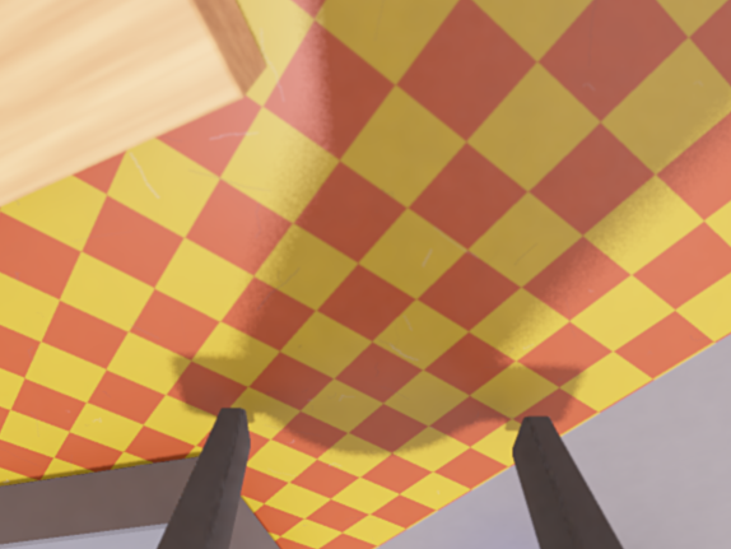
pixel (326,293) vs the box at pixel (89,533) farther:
box at pixel (89,533)
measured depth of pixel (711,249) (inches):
4
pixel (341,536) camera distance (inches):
7
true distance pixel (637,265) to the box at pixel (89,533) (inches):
6
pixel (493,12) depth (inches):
3
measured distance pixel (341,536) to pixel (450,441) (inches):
3
